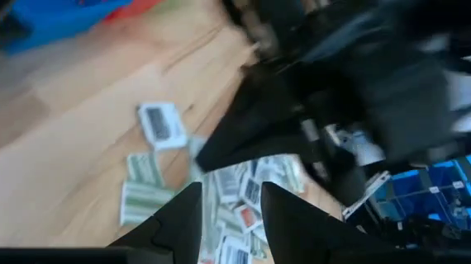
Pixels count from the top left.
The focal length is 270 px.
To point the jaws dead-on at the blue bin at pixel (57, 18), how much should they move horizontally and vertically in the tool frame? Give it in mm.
You'd move 110 millimeters left and 77 millimeters up.

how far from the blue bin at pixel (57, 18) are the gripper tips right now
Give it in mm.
Around 164 millimeters, I'd say.

